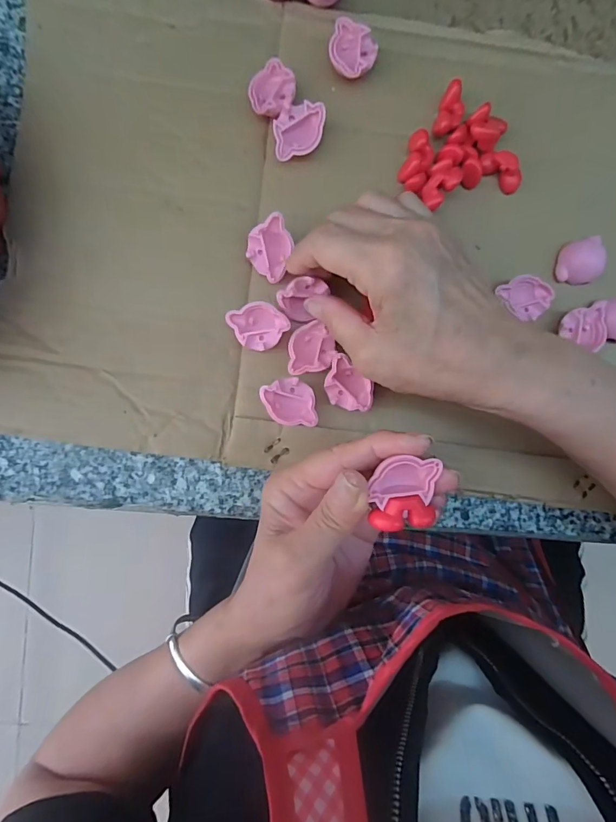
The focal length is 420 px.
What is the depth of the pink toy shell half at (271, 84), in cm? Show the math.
Edges: (291, 70), (253, 111)
Physical span: about 3.4 cm
Span in pixels = sqrt((291 - 253)^2 + (111 - 70)^2) = 56 px
Depth = focal length * physical span / span in pixels = 420 * 3.4 / 56 = 25.5 cm
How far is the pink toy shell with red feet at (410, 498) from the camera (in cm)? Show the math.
Edges: (399, 455), (399, 531)
Physical span: about 3.6 cm
Span in pixels = 531 - 455 = 76 px
Depth = focal length * physical span / span in pixels = 420 * 3.6 / 76 = 19.9 cm
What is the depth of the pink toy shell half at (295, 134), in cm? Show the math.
Edges: (303, 100), (303, 156)
Physical span: about 3.4 cm
Span in pixels = 156 - 100 = 56 px
Depth = focal length * physical span / span in pixels = 420 * 3.4 / 56 = 25.5 cm
